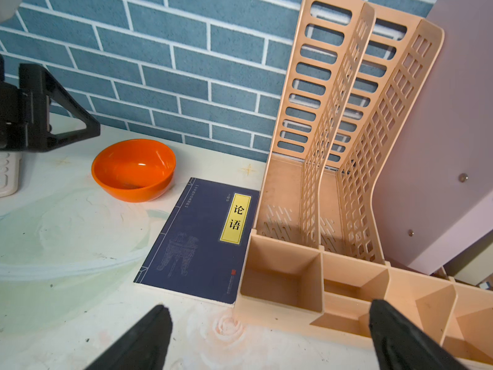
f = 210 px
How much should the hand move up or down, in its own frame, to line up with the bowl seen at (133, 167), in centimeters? 3.4 cm down
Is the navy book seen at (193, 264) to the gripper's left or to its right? left
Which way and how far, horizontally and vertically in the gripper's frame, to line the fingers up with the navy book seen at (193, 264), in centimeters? 10.2 cm left, 12.6 cm down
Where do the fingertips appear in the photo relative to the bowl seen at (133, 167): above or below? below
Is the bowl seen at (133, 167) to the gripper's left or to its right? left
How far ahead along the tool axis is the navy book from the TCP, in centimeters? 15.4 cm
